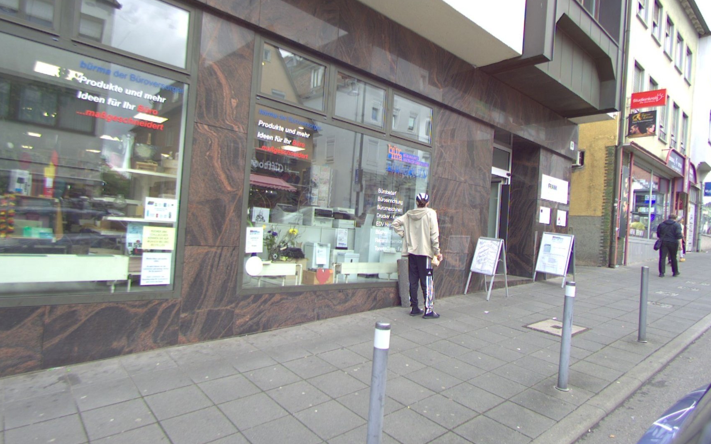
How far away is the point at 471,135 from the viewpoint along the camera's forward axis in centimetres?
740

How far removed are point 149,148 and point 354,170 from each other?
6.35m

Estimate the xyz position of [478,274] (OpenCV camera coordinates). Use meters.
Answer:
(2.25, 0.92, 7.72)

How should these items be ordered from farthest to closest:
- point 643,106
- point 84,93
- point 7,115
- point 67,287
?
1. point 643,106
2. point 7,115
3. point 67,287
4. point 84,93

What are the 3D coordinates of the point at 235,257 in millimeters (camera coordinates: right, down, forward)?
(-1302, 372, 4417)

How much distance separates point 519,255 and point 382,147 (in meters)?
3.97

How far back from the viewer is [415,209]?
5849 mm

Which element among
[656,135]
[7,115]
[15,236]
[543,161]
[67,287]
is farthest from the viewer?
[656,135]

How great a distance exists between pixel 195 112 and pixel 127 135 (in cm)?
91

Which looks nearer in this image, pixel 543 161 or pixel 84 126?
pixel 543 161

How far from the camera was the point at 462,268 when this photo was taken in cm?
737

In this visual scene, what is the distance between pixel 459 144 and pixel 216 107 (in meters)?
4.42

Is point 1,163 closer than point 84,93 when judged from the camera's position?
No

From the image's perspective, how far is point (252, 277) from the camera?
17.0 ft

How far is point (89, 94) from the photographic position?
11.1 ft

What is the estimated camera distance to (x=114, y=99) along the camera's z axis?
11.7 feet

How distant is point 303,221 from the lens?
6.71 meters

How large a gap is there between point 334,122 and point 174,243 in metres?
2.44

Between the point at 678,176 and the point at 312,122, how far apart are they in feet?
60.4

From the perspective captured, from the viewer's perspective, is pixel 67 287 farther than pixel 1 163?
No

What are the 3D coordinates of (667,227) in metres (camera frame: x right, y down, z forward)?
(8.57, 0.14, 11.76)

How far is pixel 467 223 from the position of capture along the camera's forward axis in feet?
24.3

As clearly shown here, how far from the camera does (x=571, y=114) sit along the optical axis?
985cm
